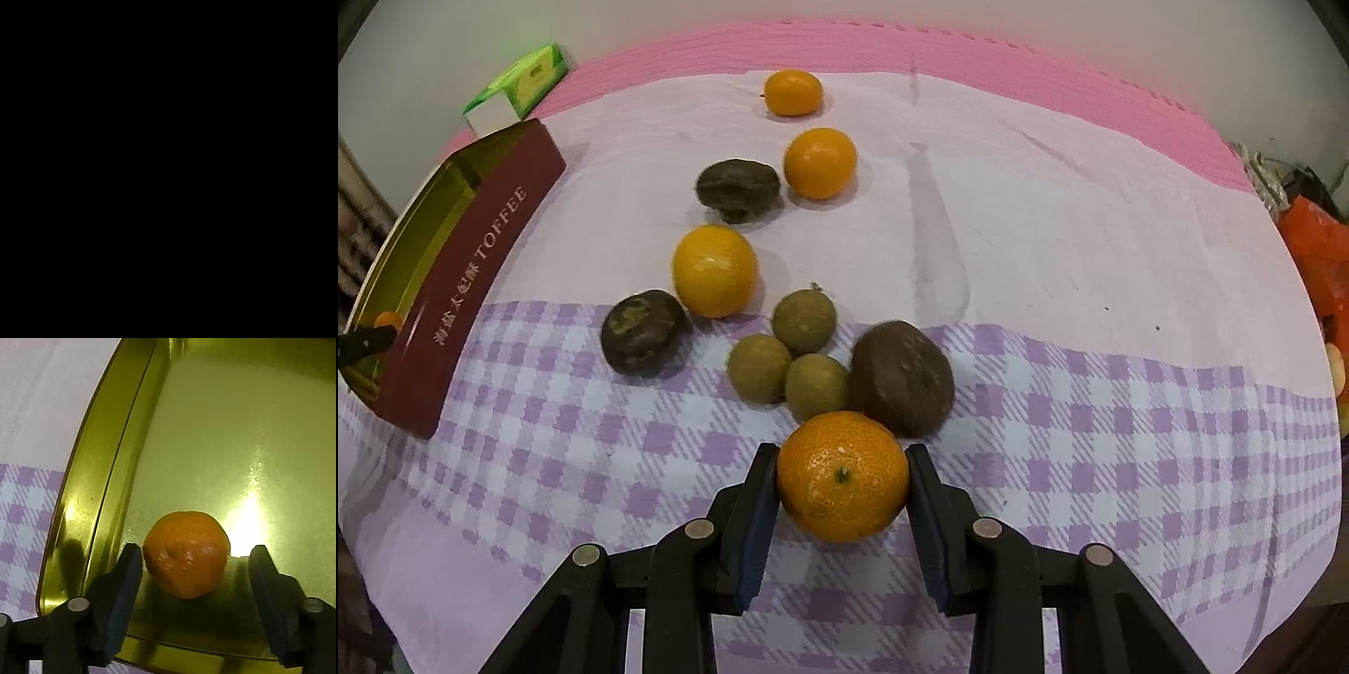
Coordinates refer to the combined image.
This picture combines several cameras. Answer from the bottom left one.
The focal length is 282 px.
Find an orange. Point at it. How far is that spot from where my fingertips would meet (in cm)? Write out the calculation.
Where the fingertips would meet: pixel (192, 551), depth ≈ 13.1 cm
Orange: pixel (187, 555), depth ≈ 11.1 cm
Forward = object depth - fingertip depth = 11.1 - 13.1 = -2.0 cm
Right of the fingertips ≈ -0.2 cm
Down from the fingertips ≈ -0.4 cm
Total distance = √(forward² + right² + down²) = √((-2.0)² + (-0.2)² + (-0.4)²) = 2.0 cm
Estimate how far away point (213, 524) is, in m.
0.120
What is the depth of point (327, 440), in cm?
16.7
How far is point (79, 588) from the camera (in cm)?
12.8
